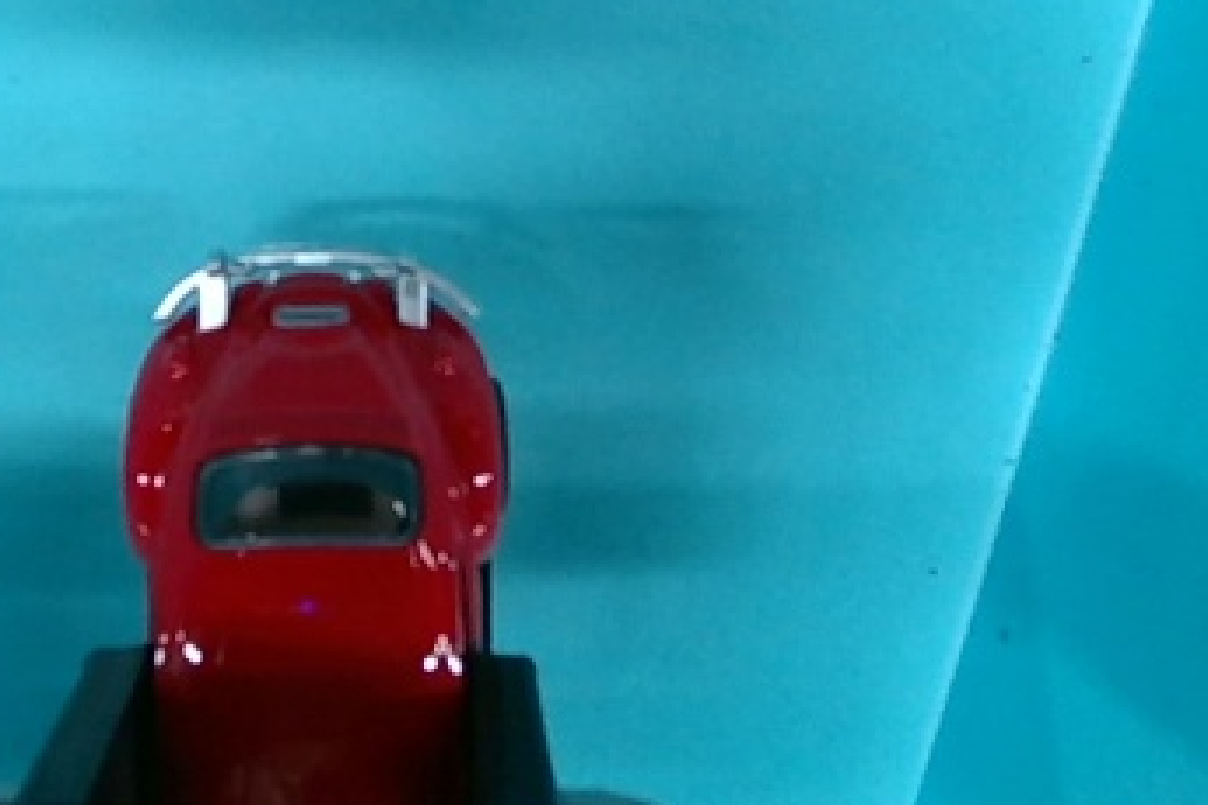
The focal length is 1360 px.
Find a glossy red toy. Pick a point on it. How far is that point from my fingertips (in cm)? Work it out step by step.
Where the fingertips would meet: pixel (318, 736), depth ≈ 16.4 cm
Glossy red toy: pixel (316, 439), depth ≈ 15.0 cm
Forward = object depth - fingertip depth = 15.0 - 16.4 = -1.4 cm
Right of the fingertips ≈ 0.1 cm
Down from the fingertips ≈ -3.8 cm
Distance = √(forward² + right² + down²) = √((-1.4)² + 0.1² + (-3.8)²) = 4.1 cm
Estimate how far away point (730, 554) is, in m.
0.221
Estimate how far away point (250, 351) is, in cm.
15.9
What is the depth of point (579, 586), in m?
0.221
